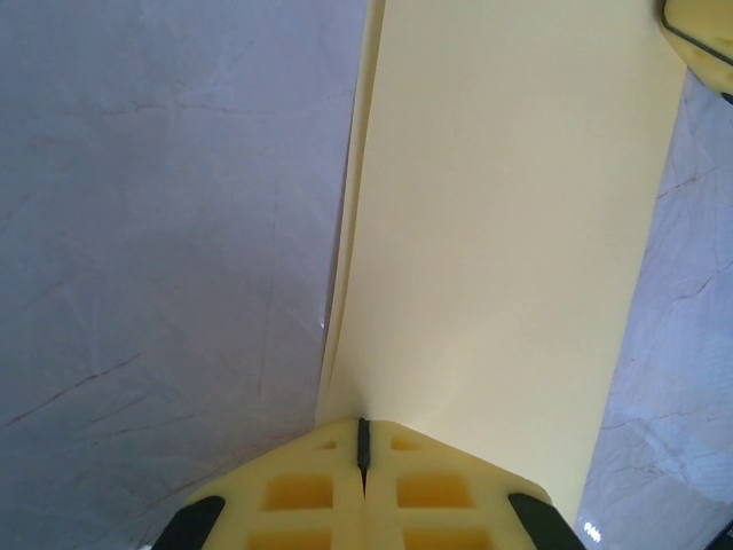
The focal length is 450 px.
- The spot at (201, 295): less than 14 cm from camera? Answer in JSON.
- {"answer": true}
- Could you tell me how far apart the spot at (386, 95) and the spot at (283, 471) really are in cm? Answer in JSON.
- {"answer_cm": 6.2}
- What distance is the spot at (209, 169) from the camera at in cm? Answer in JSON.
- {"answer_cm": 6.2}
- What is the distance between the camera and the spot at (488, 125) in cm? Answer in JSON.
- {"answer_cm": 8.7}
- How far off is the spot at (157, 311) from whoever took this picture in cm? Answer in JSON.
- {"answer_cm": 6.4}
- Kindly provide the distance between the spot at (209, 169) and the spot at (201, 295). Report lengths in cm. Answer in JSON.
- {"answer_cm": 1.8}
